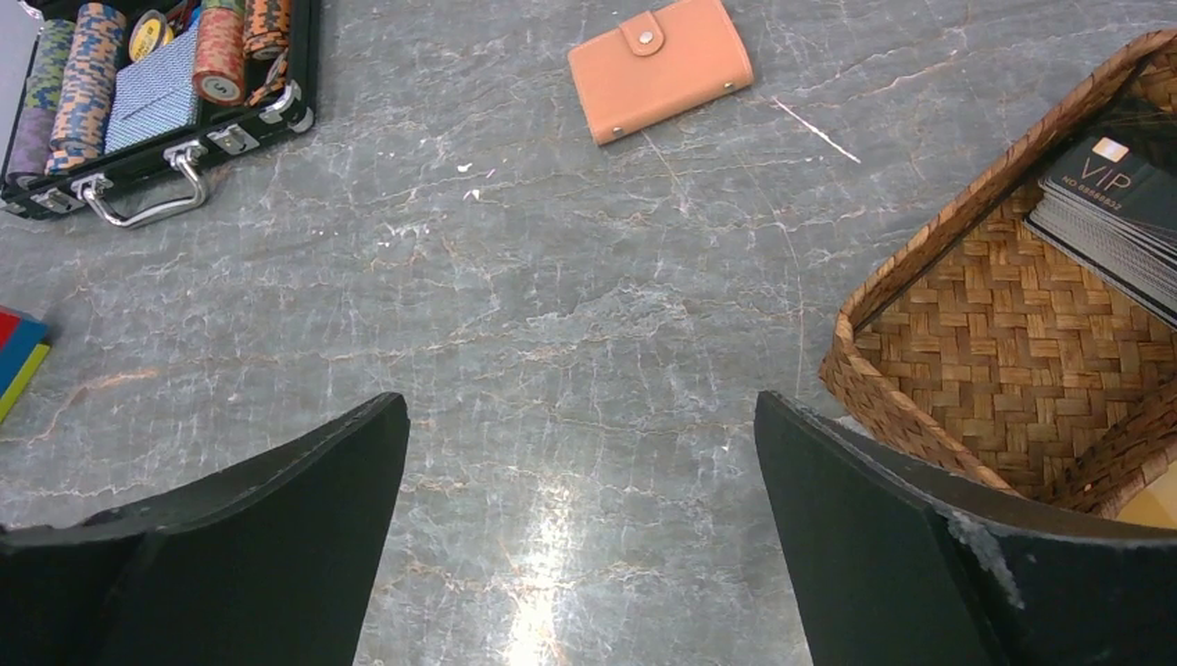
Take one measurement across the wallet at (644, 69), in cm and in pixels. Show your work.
Real size: about 10.3 cm
Edges: (579, 97), (736, 32)
Size in pixels = sqrt((736 - 579)^2 + (97 - 32)^2) = 170 px
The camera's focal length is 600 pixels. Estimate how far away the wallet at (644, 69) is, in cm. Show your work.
Depth = focal length * real size / size in pixels = 600 * 10.3 / 170 = 36.4 cm
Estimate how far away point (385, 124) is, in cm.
45.3
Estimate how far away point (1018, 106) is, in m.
0.324
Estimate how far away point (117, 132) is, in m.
0.503
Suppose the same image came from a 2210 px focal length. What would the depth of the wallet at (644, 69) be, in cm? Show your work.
Depth = focal length * real size / size in pixels = 2210 * 10.3 / 170 = 133.9 cm
